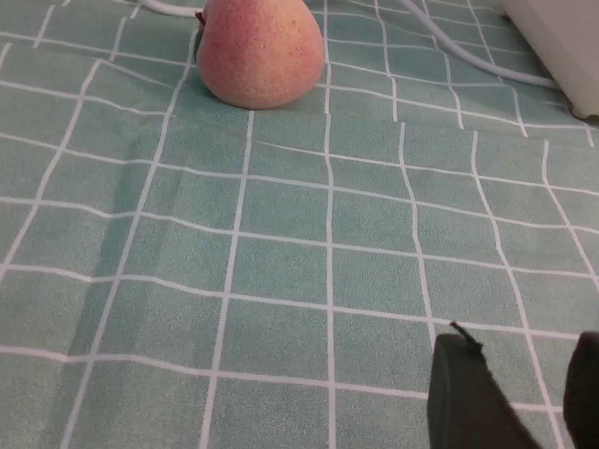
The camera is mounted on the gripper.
The estimated depth of the bench at pixel (275, 281) from the camera is 26.0 cm.
The spot at (132, 290) lies at roughly 23.6 cm from the camera.
Of the two, the spot at (362, 357) and the spot at (401, 80), the one nearest the camera is the spot at (362, 357).
In camera coordinates, the spot at (306, 145) has a depth of 34.1 cm.
